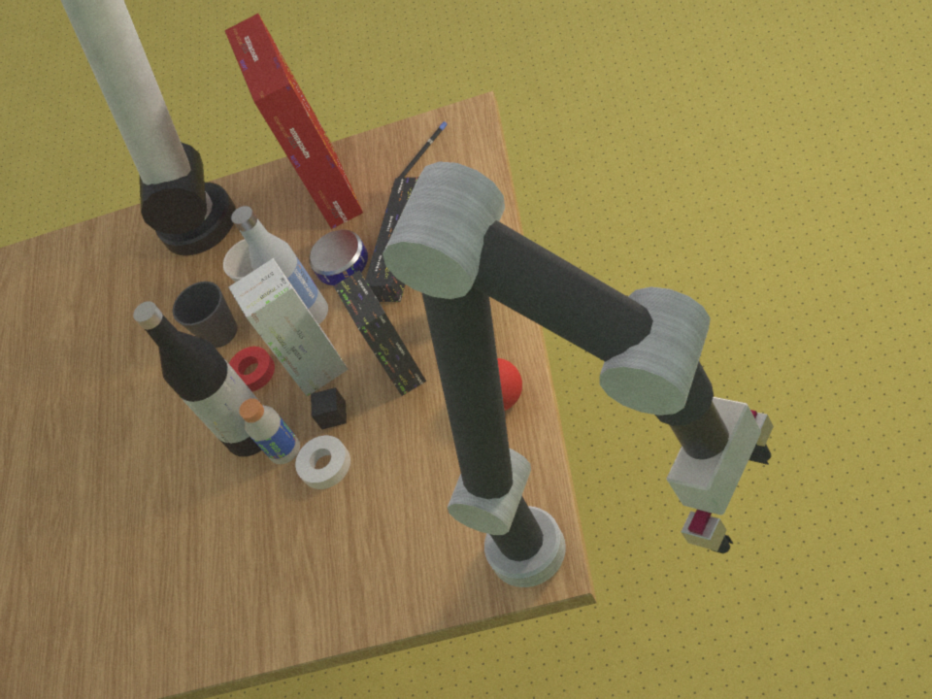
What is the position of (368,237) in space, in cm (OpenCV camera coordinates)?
(-14.9, -17.1, 190.3)

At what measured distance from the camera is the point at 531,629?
86.41 inches

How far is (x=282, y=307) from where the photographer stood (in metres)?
1.629

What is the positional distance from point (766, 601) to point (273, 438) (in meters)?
0.927

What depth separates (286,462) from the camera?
67.40 inches

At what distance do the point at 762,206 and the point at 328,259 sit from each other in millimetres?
1085

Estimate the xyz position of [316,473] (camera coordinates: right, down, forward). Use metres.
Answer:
(-0.198, 0.165, 1.664)

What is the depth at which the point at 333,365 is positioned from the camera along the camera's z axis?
5.742 feet

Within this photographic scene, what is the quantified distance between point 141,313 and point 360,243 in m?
0.425

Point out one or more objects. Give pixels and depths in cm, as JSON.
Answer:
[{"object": "can", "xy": [338, 256], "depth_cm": 185.0}]

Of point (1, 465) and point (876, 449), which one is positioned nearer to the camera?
point (1, 465)

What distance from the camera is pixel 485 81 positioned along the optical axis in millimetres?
3011

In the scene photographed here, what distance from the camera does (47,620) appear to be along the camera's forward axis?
5.531 feet

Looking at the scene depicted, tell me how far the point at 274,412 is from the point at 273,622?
0.904ft

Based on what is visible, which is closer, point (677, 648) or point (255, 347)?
point (255, 347)

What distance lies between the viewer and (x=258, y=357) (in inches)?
71.20

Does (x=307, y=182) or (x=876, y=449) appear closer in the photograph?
(x=307, y=182)

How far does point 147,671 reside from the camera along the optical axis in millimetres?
1596
